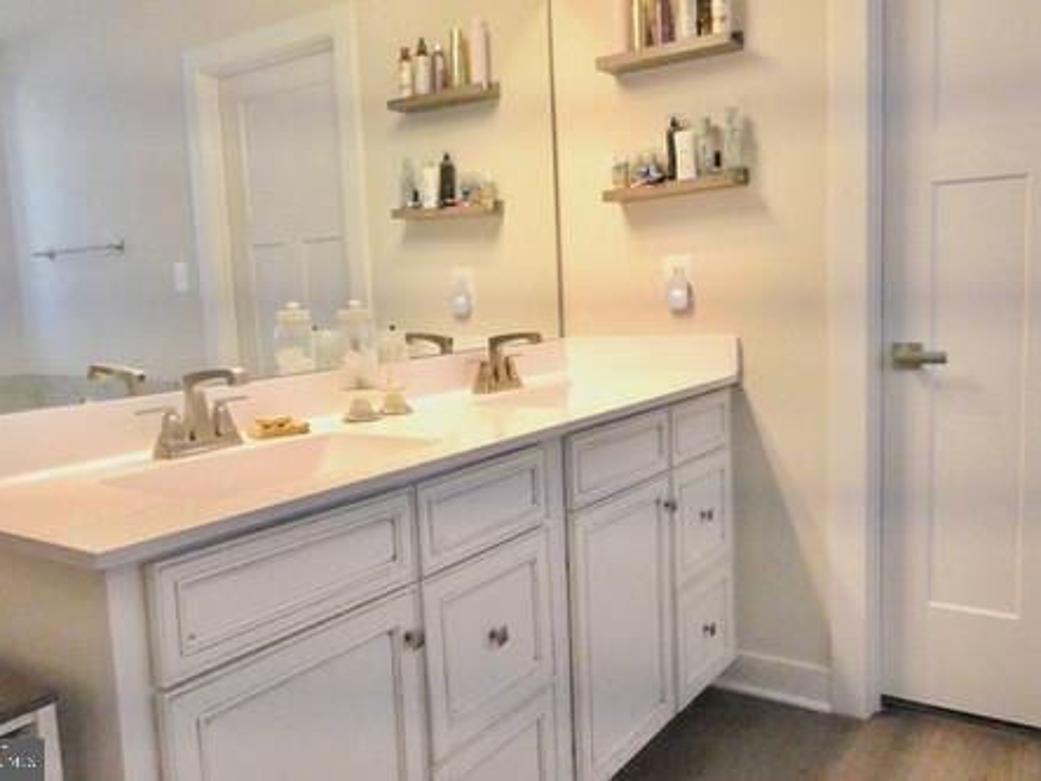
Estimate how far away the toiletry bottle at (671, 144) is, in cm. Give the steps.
Edge pixels: (675, 115), (668, 180)
Physical size ≈ 16.5 cm
Size in pixels = √((675 - 668)² + (180 - 115)²) = 65 px
Focal length ≈ 900 px
Depth = focal length · physical size / size in pixels = 900 · 16.5 / 65 = 228.5 cm
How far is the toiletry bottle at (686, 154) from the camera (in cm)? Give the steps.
Edge pixels: (685, 128), (687, 180)
Physical size ≈ 13.0 cm
Size in pixels = √((687 - 685)² + (180 - 128)²) = 52 px
Depth = focal length · physical size / size in pixels = 900 · 13.0 / 52 = 225.0 cm
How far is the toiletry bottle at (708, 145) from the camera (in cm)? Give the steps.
Edge pixels: (706, 116), (709, 172)
Physical size ≈ 14.0 cm
Size in pixels = √((709 - 706)² + (172 - 116)²) = 56 px
Depth = focal length · physical size / size in pixels = 900 · 14.0 / 56 = 225.0 cm
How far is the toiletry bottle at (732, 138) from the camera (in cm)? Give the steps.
Edge pixels: (734, 107), (733, 169)
Physical size ≈ 15.2 cm
Size in pixels = √((734 - 733)² + (169 - 107)²) = 62 px
Depth = focal length · physical size / size in pixels = 900 · 15.2 / 62 = 220.6 cm
